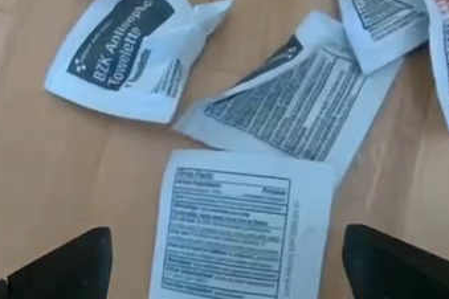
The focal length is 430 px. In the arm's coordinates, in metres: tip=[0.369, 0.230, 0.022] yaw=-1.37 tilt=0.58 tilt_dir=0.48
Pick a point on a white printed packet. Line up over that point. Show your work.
White printed packet: pixel (382, 7)
Spot straight below the gripper: (233, 241)
Gap right in the image: about 0.046 m
Gap up in the image: about 0.068 m
Image right, in the arm's axes = (cos(yaw), sin(yaw)) = (cos(-1.37), sin(-1.37)) = (0.199, -0.980)
Image up, in the arm's axes = (-sin(yaw), cos(yaw)) = (0.980, 0.199)
Move = gap right * image right + gap up * image up = 0.046 * (0.199, -0.980) + 0.068 * (0.980, 0.199) = (0.076, -0.032) m
New position = tip + move = (0.369, 0.230) + (0.076, -0.032) = (0.445, 0.198) m
Distance to move = sqrt(0.076^2 + (-0.032)^2) = 0.082 m
Lined up to begin with (within 0.02 m)? 0.082 >= 0.02, so no
